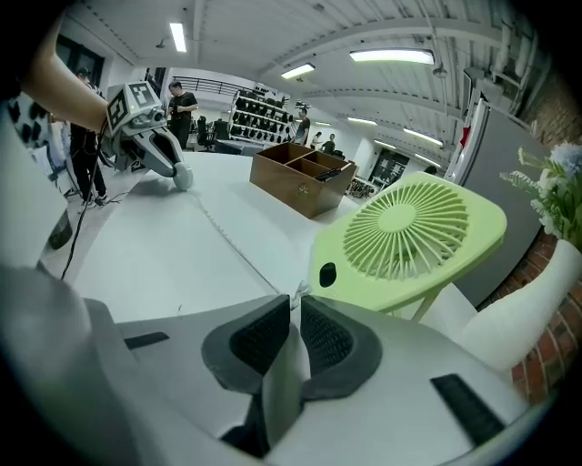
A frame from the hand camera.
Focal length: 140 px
Would you say the spot at pixel <260, 258> or the spot at pixel <295, 190> is farther from the camera?
Answer:
The spot at pixel <295, 190>.
What depth does the camera see the spot at pixel <361, 154> at? Roughly is fine. Don't use digits.
Answer:
Four hundred seventy-three centimetres.
How far is the spot at pixel <178, 192> from me, looking through this camera? Roughly is fine. Don't use digits.
Answer:
Twenty-one centimetres.
